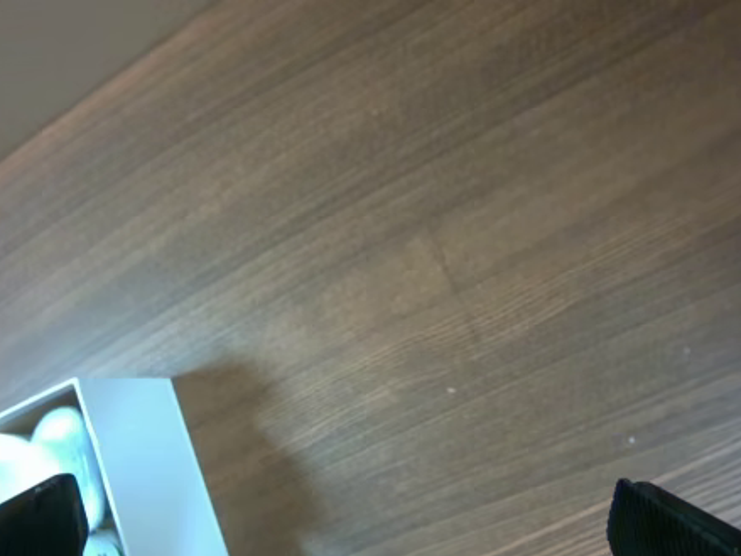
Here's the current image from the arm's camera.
Distance, please: fingertips to the box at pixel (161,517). I need it in centimeters. 32.5cm
